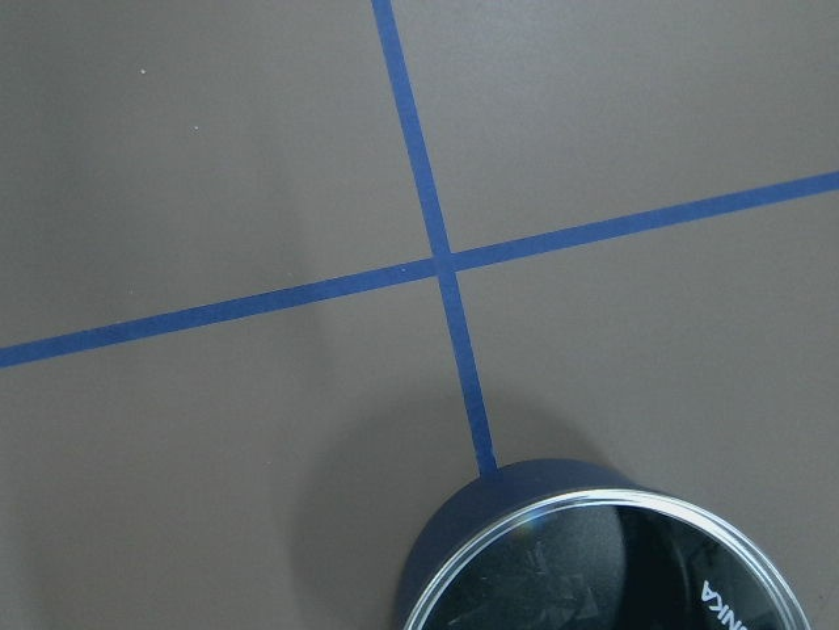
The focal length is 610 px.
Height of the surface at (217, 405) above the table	0 mm
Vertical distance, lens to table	327 mm
